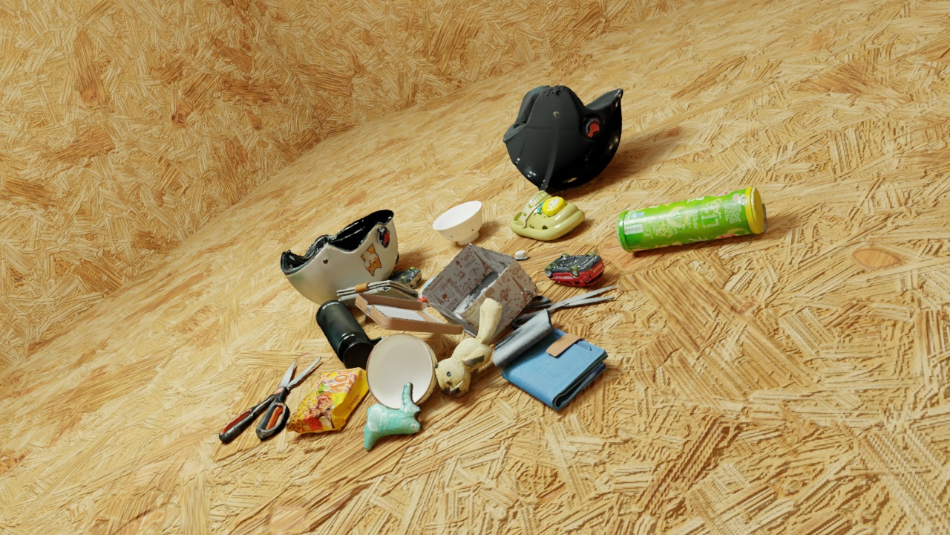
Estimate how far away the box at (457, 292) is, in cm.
112.0
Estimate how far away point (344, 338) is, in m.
1.243
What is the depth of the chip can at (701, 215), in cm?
106.7
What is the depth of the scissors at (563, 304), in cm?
108.2
